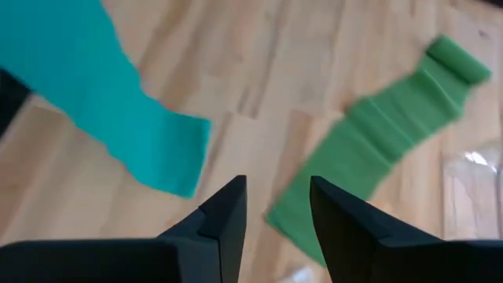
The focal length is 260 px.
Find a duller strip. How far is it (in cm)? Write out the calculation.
Pixel: (386, 134)
Edges: (344, 115), (396, 162)
Span in pixels = √((396 - 344)² + (162 - 115)²) = 70 px
Physical span ≈ 9.9 cm
Depth = focal length × physical span / span in pixels = 260 × 9.9 / 70 = 36.8 cm
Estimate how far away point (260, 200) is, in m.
0.317
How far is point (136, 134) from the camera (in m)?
0.308
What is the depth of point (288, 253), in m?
0.305
